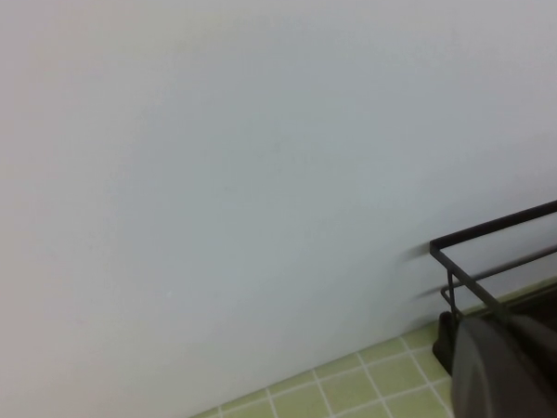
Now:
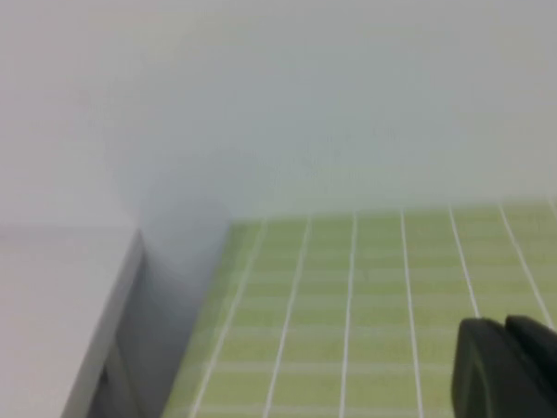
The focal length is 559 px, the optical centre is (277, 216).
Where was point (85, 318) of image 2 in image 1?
out of view
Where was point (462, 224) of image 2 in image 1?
out of view
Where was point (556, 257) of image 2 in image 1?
out of view
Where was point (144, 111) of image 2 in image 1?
out of view
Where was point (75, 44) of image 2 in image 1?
out of view
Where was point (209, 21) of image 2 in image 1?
out of view
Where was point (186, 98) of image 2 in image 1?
out of view
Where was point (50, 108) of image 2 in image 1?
out of view
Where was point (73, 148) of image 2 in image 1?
out of view
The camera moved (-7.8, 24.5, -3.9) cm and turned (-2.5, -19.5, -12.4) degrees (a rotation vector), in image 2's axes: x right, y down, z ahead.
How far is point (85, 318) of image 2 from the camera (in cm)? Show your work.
In image 1: out of view, so can't triangulate
Depth ≈ 47.7 cm
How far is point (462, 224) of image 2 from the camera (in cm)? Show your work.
In image 1: out of view, so can't triangulate
Depth ≈ 50.6 cm
